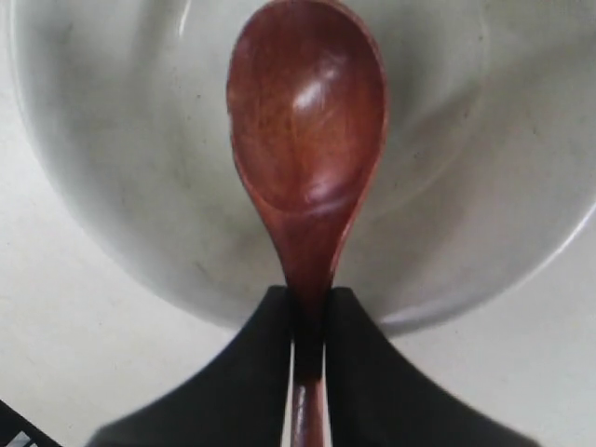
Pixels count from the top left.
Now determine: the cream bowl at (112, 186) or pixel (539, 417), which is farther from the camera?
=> Pixel (539, 417).
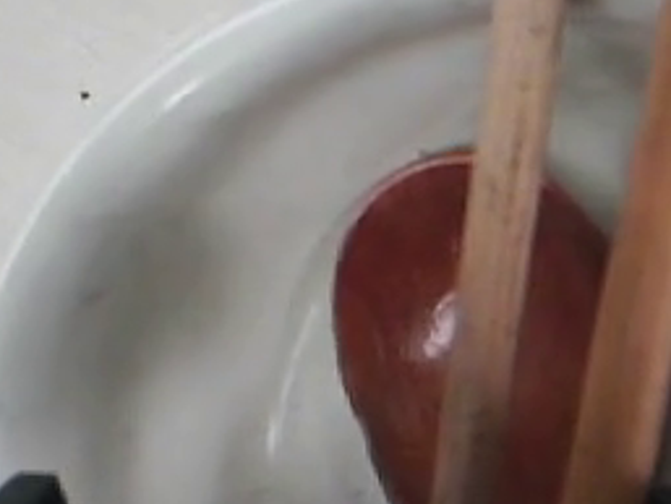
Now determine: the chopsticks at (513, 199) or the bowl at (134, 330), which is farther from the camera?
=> The bowl.
